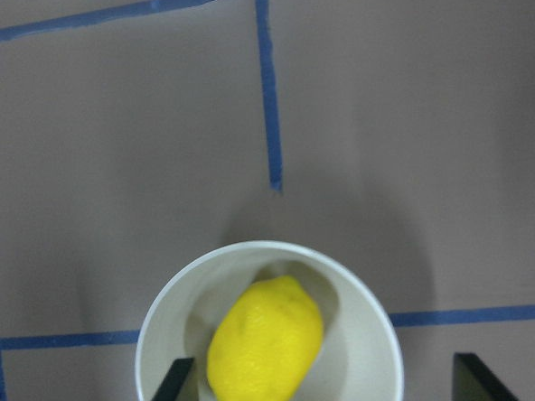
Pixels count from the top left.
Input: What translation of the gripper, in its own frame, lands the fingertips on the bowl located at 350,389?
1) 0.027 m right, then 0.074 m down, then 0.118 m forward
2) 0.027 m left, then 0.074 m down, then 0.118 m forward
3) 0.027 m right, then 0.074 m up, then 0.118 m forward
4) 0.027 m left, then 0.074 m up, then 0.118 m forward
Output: 1)
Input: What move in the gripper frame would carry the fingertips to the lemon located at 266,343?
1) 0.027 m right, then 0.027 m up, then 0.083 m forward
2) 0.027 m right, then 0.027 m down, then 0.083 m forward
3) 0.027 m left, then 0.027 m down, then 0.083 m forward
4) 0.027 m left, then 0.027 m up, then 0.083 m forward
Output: 3)
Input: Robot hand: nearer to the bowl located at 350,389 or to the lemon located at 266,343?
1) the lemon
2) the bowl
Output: 1)
